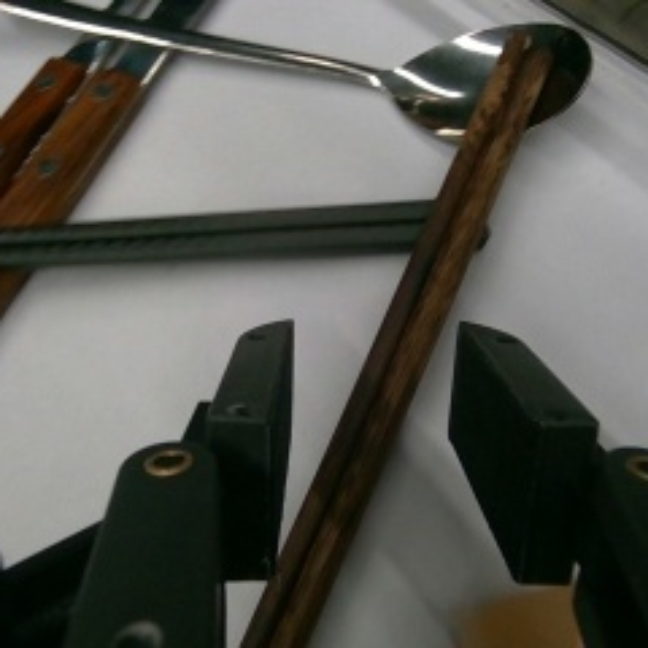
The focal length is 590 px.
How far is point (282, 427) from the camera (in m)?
0.08
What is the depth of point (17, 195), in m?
0.15
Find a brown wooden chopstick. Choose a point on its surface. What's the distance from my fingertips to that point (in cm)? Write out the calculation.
Where the fingertips would meet: pixel (361, 358), depth ≈ 11.2 cm
Brown wooden chopstick: pixel (325, 525), depth ≈ 11.4 cm
Forward = object depth - fingertip depth = 11.4 - 11.2 = 0.2 cm
Right of the fingertips ≈ -0.7 cm
Down from the fingertips ≈ 3.3 cm
Straight-line distance = sqrt(forward^2 + right^2 + down^2) = sqrt(0.2^2 + (-0.7)^2 + 3.3^2) = 3.4 cm
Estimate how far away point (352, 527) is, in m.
0.12
